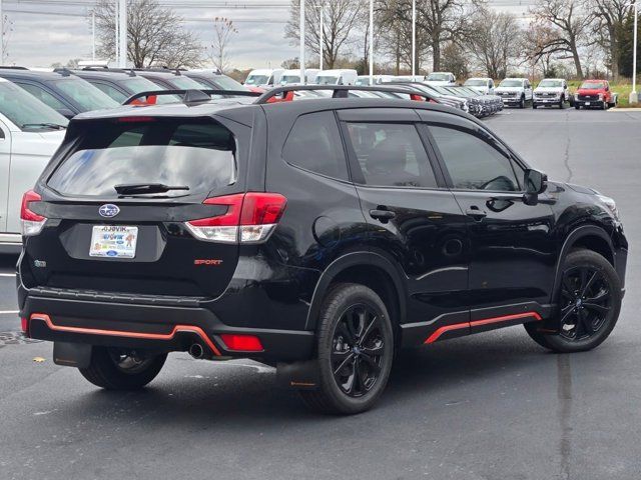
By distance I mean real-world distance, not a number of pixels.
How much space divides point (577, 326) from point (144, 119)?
342 centimetres

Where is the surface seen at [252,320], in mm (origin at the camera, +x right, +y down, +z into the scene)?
(-324, 387, 5906)

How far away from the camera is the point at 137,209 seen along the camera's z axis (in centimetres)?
607

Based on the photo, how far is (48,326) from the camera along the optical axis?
6.29m

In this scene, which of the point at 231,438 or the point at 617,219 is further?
the point at 617,219

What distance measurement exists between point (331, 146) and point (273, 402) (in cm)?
146

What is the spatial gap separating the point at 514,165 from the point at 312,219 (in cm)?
214

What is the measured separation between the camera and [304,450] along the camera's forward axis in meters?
5.79

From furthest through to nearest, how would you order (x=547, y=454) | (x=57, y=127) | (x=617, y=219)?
(x=57, y=127) → (x=617, y=219) → (x=547, y=454)

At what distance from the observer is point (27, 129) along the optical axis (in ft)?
41.0

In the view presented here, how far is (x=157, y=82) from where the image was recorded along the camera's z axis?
77.8 feet

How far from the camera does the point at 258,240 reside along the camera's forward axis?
19.3 ft

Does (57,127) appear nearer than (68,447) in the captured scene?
No

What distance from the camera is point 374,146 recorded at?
687 centimetres

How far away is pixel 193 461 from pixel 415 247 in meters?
1.88

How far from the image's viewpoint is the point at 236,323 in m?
5.89

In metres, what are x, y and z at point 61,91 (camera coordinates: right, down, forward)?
(-3.55, -2.04, 16.89)

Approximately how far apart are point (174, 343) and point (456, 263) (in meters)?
1.92

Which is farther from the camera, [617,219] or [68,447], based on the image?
[617,219]

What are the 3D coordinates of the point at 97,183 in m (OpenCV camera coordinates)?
(-1.15, -0.29, 6.33)

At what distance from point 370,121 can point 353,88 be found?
23cm

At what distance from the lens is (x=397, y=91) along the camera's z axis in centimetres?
765

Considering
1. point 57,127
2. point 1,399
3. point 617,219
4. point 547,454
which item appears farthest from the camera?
point 57,127
